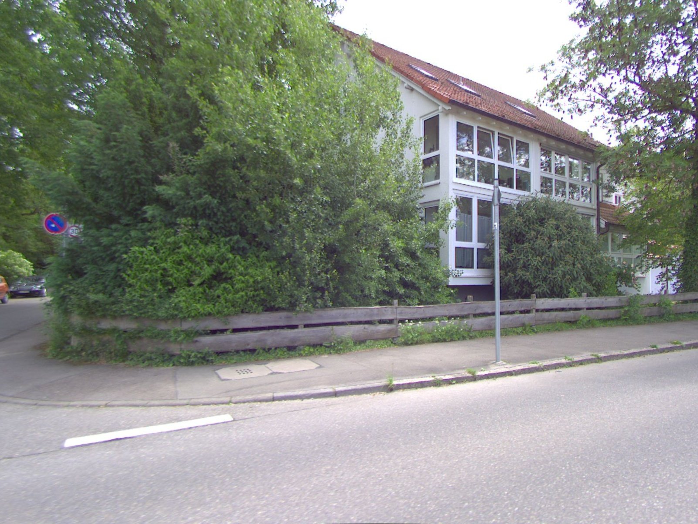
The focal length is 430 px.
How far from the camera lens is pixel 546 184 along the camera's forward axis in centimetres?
1870

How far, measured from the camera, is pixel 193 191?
7.34 metres

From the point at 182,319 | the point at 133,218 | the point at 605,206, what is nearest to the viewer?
the point at 182,319

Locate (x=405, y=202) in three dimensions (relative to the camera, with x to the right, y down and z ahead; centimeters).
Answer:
(154, -155, 1155)

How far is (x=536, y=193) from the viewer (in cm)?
1542

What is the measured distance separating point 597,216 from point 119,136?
1759cm

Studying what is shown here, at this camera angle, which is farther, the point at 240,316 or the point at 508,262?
the point at 508,262

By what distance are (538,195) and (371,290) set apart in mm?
6961

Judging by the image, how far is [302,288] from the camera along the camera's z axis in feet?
27.0

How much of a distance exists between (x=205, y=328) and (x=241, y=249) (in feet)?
4.73

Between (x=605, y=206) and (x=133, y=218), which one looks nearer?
(x=133, y=218)

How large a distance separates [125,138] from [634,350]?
394 inches

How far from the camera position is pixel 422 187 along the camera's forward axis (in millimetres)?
13816

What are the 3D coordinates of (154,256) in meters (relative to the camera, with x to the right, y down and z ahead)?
(-3.21, -0.08, 7.36)

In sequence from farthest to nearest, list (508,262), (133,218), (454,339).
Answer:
(508,262) > (454,339) > (133,218)

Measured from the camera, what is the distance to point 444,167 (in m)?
13.0

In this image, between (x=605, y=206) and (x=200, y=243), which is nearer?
(x=200, y=243)

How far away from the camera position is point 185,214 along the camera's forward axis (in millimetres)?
7291

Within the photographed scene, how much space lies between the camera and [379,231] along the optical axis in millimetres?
9515

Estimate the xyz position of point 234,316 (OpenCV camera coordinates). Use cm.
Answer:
(-198, 91, 763)

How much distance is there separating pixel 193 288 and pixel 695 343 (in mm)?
10359

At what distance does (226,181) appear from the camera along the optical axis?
7.60m

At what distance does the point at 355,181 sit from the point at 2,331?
10261mm
